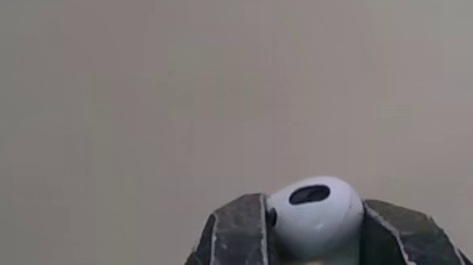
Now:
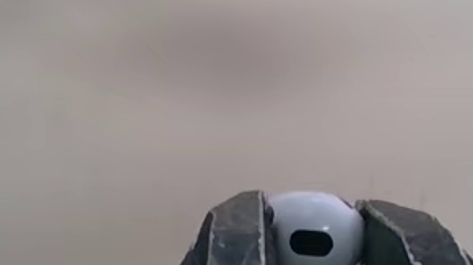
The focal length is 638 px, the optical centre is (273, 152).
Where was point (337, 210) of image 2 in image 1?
moved
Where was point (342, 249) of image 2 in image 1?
moved
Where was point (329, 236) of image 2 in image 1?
moved
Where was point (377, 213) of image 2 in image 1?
on the gripper
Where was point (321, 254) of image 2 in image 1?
moved
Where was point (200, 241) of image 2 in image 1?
on the gripper
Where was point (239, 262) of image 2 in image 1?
on the gripper
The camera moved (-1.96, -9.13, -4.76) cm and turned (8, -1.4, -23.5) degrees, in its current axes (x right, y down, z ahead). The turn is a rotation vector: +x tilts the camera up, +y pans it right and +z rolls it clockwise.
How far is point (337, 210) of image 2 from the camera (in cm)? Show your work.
Same point in image 1: it moved, so can't triangulate
Depth ~ 9.4 cm
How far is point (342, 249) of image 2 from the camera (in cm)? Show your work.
Same point in image 1: it moved, so can't triangulate
Depth ~ 9.3 cm
